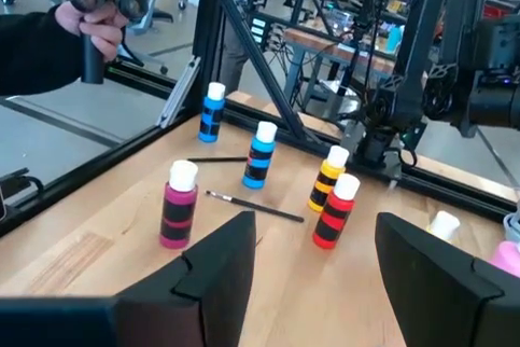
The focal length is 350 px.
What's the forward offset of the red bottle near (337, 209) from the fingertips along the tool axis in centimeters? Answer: 28.7cm
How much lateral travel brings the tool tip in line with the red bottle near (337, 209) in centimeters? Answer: right 5.1cm
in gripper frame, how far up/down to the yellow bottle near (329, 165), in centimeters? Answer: down 11.3cm
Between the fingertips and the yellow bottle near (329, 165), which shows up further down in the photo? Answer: the fingertips
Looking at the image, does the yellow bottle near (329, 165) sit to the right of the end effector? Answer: yes
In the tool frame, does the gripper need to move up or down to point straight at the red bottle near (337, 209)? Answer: down
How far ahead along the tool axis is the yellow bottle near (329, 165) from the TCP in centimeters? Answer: 36.2cm
